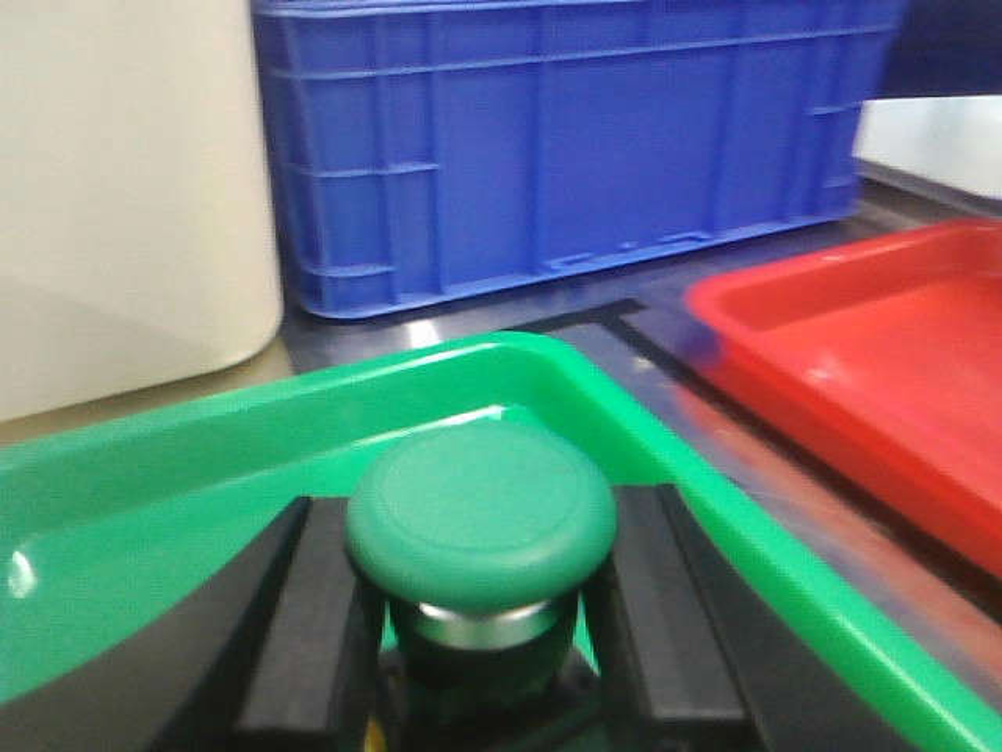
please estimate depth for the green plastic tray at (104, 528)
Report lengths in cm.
Looking through the camera, the green plastic tray at (104, 528) is about 30.1 centimeters away.
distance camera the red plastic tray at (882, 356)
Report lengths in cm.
The red plastic tray at (882, 356) sits 40.8 centimeters from the camera.
